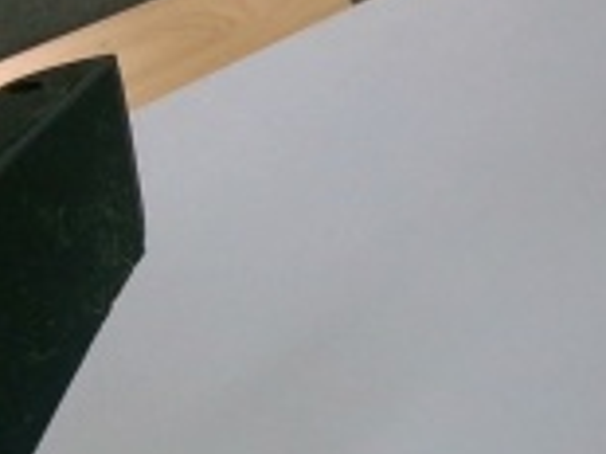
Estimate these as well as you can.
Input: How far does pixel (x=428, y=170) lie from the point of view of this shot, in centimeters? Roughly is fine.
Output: 39 centimeters
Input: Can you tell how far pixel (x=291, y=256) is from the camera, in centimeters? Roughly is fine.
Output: 36 centimeters
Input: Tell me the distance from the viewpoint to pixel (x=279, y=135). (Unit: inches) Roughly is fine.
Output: 16 inches
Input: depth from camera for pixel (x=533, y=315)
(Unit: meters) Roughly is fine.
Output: 0.34 meters
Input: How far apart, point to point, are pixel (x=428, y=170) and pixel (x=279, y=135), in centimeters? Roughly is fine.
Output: 7 centimeters
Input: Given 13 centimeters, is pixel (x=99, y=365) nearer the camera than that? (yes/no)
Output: no
